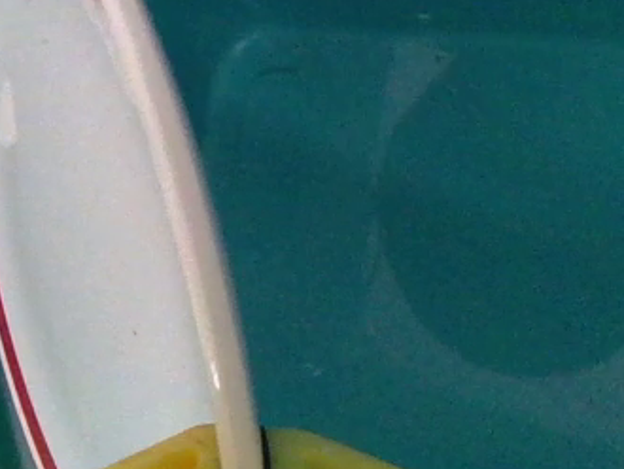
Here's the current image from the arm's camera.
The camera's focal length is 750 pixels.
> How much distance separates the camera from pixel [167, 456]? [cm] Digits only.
8.2
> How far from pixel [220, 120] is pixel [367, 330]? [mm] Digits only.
110
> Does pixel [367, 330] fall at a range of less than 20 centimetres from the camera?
Nope
